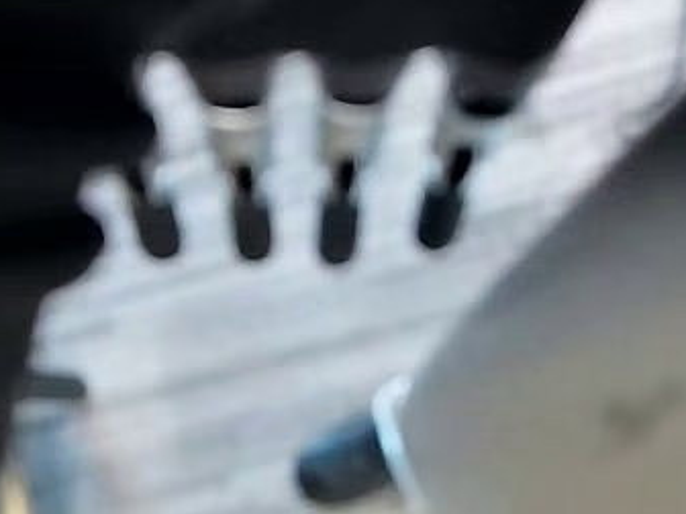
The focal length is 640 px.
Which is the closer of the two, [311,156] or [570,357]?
[570,357]

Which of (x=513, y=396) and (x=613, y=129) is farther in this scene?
(x=613, y=129)

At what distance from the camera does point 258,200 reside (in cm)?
18.9

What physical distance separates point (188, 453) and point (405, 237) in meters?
0.285

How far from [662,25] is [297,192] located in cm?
37.0

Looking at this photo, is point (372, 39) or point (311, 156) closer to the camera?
point (372, 39)

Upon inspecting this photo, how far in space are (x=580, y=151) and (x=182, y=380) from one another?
43.0 cm

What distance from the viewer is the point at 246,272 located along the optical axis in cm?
60.3

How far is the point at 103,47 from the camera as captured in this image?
0.081 metres

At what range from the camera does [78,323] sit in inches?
23.89

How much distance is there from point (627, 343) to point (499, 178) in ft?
1.861

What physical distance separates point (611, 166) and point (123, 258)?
0.577m

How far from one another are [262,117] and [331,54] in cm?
3.4

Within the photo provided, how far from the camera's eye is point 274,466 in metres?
0.567

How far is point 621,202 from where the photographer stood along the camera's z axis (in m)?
0.087

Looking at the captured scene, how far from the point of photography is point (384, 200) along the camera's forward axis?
62.1cm

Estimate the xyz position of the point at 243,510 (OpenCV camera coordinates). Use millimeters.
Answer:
(-91, 232, 560)

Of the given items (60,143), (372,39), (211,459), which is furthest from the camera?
(211,459)

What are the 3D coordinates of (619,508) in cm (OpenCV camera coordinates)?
(4.1, 3.8, 9.4)

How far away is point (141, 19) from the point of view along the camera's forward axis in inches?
3.20

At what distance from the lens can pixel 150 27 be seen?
0.084 m

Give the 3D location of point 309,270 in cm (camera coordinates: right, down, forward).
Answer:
(-3.2, 1.3, 60.2)

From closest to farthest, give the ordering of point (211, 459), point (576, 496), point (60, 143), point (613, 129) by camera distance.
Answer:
point (60, 143), point (576, 496), point (211, 459), point (613, 129)
